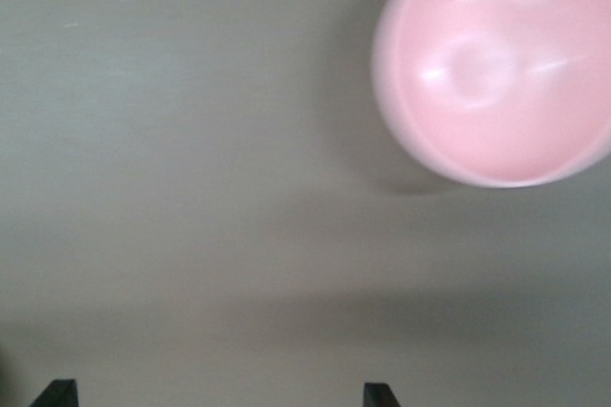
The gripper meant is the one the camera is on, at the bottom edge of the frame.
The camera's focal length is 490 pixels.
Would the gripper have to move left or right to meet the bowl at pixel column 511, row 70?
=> right
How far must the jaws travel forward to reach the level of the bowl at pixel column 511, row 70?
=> 14.5 cm or so.
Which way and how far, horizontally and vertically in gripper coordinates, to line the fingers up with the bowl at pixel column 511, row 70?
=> Move the gripper 16.8 cm right and 13.3 cm up.
